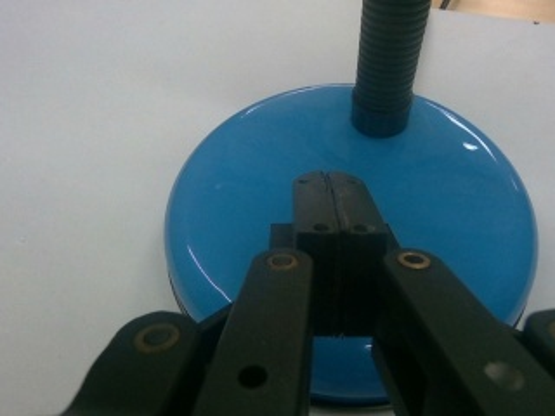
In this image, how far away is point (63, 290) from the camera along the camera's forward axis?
0.151 meters

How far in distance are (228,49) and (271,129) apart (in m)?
0.118

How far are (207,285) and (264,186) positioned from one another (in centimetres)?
4.2

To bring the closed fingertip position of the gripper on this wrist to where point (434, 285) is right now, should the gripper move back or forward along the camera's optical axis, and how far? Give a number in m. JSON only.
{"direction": "back", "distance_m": 0.046}

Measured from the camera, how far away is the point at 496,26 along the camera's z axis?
24.3 cm

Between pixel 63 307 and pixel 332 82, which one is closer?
pixel 63 307

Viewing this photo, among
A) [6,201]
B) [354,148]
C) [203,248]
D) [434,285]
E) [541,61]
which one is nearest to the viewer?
[434,285]

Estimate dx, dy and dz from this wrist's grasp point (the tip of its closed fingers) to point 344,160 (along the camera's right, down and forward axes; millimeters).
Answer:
(11, -25, 34)

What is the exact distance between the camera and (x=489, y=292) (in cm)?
11.3

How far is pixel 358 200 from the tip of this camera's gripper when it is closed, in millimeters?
20

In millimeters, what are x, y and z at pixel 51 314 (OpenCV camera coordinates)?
(-85, 40, 146)

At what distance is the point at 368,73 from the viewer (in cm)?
13.7

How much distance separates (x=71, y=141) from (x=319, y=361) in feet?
0.570

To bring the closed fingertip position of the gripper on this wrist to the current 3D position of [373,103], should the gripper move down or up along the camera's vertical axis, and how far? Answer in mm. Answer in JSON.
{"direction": "up", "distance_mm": 47}

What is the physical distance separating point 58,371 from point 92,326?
1.7 cm

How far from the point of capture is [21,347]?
5.46 inches

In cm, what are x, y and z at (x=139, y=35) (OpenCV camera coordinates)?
(-9.6, -12.1, 26.9)

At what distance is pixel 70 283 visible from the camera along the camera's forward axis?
0.153 metres

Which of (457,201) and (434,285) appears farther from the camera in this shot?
(457,201)

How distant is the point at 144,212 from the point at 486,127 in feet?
0.566

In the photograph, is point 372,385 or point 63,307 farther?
point 63,307

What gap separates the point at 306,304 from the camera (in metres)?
0.063

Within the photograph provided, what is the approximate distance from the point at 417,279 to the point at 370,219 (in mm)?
21

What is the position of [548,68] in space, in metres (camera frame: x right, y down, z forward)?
(0.160, -0.083, 0.213)

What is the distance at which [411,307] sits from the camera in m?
0.060

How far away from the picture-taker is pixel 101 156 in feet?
0.642

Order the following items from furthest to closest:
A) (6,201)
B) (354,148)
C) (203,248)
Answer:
(6,201)
(354,148)
(203,248)
